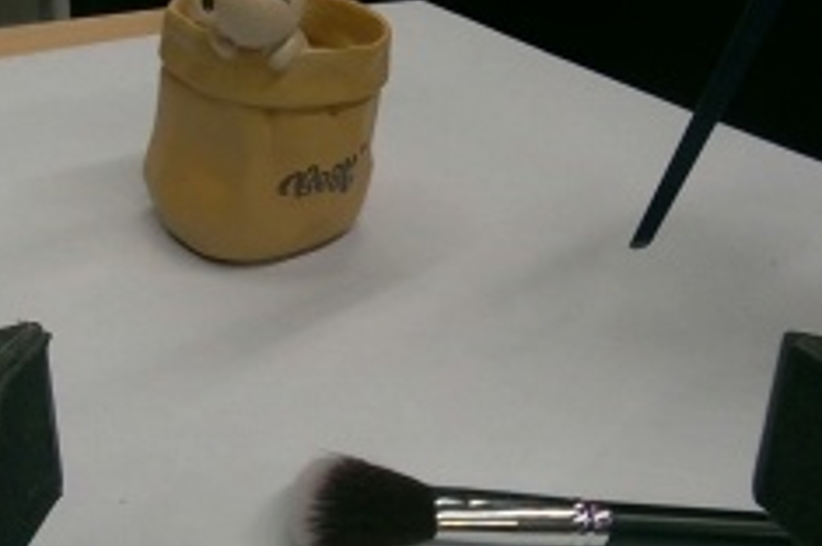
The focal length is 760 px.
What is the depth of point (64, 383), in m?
0.22
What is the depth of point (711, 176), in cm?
40.1
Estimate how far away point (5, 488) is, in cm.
7.9
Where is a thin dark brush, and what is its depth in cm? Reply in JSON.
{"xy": [369, 509], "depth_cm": 18.0}
